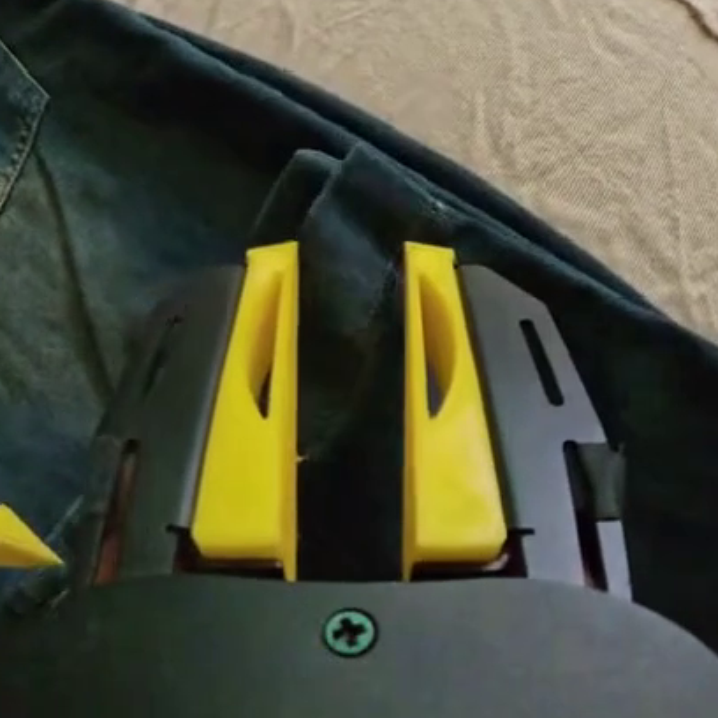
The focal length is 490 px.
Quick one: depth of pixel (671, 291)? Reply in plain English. Around 22.2cm.
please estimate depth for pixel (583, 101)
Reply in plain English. Close to 23.4cm.
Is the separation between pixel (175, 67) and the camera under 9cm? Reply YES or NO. NO
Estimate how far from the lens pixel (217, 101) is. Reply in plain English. I'd say 22.2cm.
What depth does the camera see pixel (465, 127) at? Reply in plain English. About 23.7cm.
